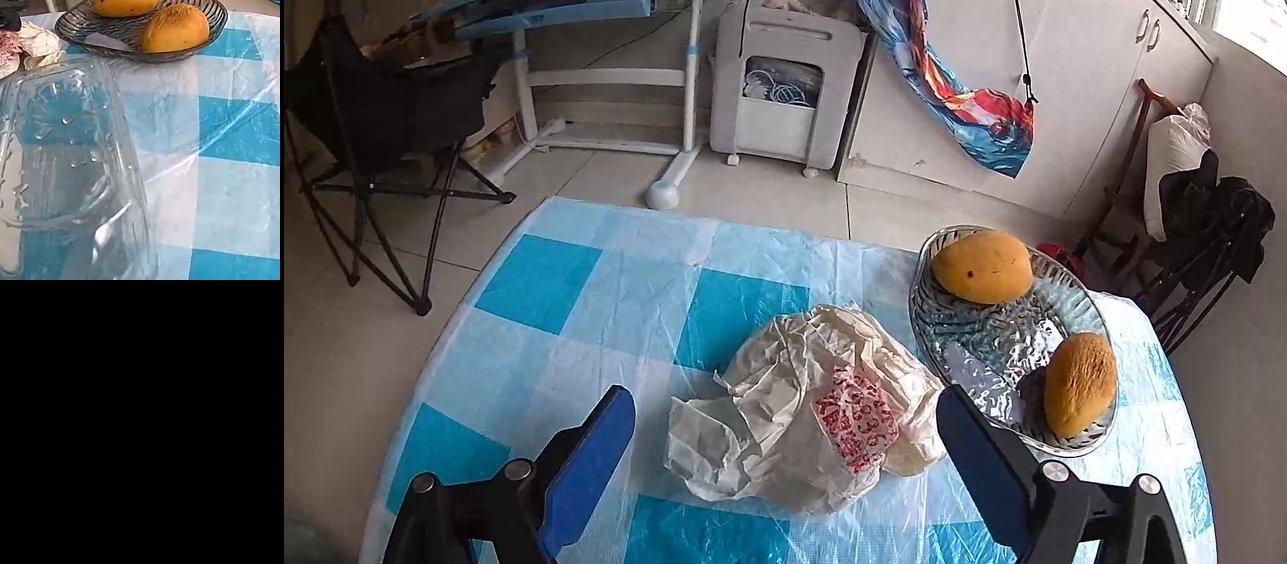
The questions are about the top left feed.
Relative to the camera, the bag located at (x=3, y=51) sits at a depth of 0.24 metres.
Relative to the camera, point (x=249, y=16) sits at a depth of 0.31 metres.
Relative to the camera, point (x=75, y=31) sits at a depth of 0.29 metres.
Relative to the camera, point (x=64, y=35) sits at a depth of 0.27 metres.
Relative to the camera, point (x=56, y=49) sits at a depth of 0.26 metres.
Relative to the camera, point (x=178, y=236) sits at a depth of 0.14 metres.
